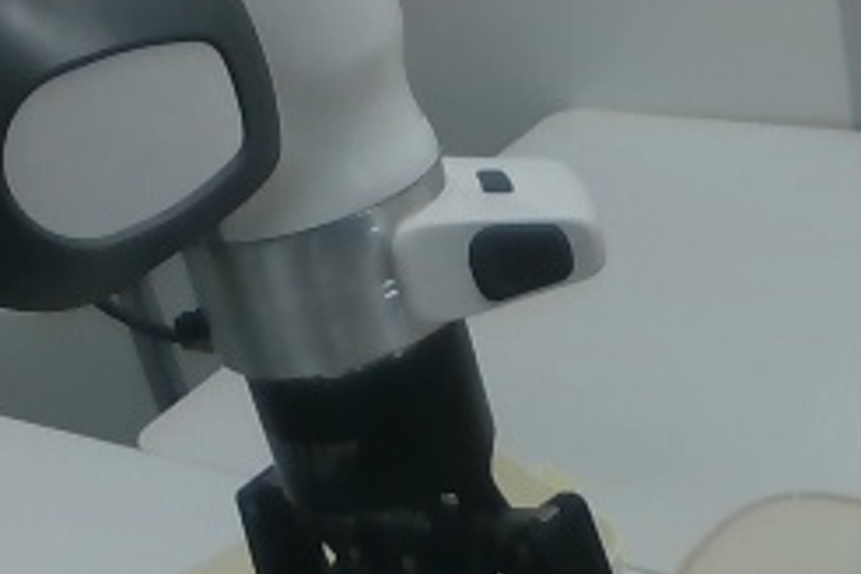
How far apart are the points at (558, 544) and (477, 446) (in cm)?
4.3
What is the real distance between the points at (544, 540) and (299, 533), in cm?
12.3
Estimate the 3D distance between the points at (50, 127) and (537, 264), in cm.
16.6
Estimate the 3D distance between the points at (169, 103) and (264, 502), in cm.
20.9
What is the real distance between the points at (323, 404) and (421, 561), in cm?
7.0
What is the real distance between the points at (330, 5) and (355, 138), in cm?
4.0
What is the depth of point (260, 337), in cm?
65.5
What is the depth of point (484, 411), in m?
0.700
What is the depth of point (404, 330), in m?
0.655
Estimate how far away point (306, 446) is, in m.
0.680
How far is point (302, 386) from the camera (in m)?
0.680
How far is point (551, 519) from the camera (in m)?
0.682
